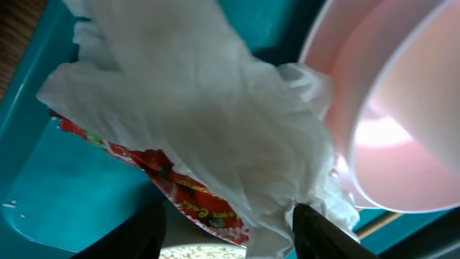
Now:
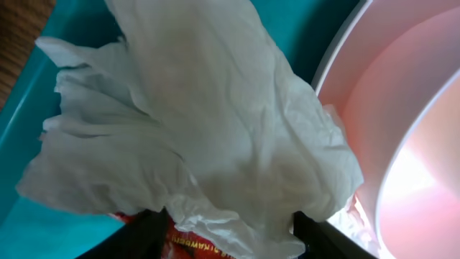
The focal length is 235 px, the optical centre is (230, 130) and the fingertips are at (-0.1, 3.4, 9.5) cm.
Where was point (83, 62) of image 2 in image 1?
[94, 17]
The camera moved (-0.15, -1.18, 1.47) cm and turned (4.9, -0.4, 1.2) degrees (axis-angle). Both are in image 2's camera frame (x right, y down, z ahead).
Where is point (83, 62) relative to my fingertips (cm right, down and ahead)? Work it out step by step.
Match in image 1: (94, 17)
Lens distortion: small
With the camera's turn undone = (94, 17) rotated by (-4.9, 0.4, -1.2) degrees = (99, 44)
Disparity in y = 44 - 62 = -18 px
Pixels from centre = 44 - 130 = -86 px
Depth = (focal length * move down - pixels from centre * move ahead) / disparity = (235 * (-1.18) - (-86) * 1.47) / (-18) = (-277.3 - (-126.42)) / (-18) = -150.88 / (-18) = 8.4 cm
Right of the camera ≈ -5.4 cm
Down from the camera ≈ -2.5 cm
Offset = (right, down, depth) - fingertips = (-5.4, -2.5, 8.4) - (-0.1, 3.4, 9.5) = (-5.3, -5.9, -1.1) cm
Between the fingers? no
